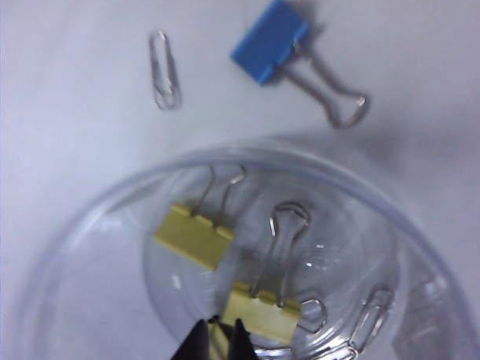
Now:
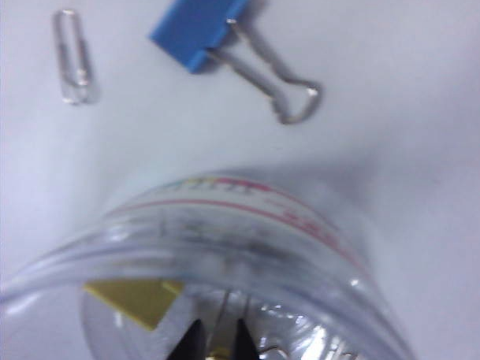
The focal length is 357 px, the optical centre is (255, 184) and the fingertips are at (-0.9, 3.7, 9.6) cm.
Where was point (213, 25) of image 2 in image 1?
[281, 47]
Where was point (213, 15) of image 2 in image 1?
[281, 39]
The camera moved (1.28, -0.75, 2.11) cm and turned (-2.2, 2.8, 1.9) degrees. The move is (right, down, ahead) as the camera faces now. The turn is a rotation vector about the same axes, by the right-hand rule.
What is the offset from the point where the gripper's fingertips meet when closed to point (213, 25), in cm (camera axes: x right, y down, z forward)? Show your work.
In image 1: (281, 47)
Lens distortion: small
With the camera's turn undone = (281, 47) rotated by (2.2, -2.8, -1.9) degrees = (259, 31)
Disparity in x = 259 - 213 = 46 px
Pixels from centre = 259 - 255 = 4 px
Depth = (focal length * move right - pixels from centre * move ahead) / disparity = (357 * 1.28 - 4 * 2.11) / 46 = (456.96 - 8.44) / 46 = 448.52 / 46 = 9.8 cm
Right of the camera = (x - centre x) * depth / focal length = (213 - 255) * 9.8 / 357 = -1.2 cm
Down from the camera = (y - centre y) * depth / focal length = (25 - 184) * 9.8 / 357 = -4.4 cm
From the fingertips = (right, down, depth) - fingertips = (-1.2, -4.4, 9.8) - (-0.9, 3.7, 9.6) = (-0.3, -8.1, 0.2) cm
If I closed now, would that point be between the fingertips? no
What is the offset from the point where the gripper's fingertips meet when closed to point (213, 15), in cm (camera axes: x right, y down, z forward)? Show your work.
In image 1: (281, 39)
Lens distortion: small
With the camera's turn undone = (281, 39) rotated by (2.2, -2.8, -1.9) degrees = (259, 23)
Disparity in x = 259 - 213 = 46 px
Pixels from centre = 259 - 255 = 4 px
Depth = (focal length * move right - pixels from centre * move ahead) / disparity = (357 * 1.28 - 4 * 2.11) / 46 = (456.96 - 8.44) / 46 = 448.52 / 46 = 9.8 cm
Right of the camera = (x - centre x) * depth / focal length = (213 - 255) * 9.8 / 357 = -1.2 cm
Down from the camera = (y - centre y) * depth / focal length = (15 - 184) * 9.8 / 357 = -4.6 cm
From the fingertips = (right, down, depth) - fingertips = (-1.2, -4.6, 9.8) - (-0.9, 3.7, 9.6) = (-0.3, -8.3, 0.2) cm
If I closed now, would that point be between the fingertips? no
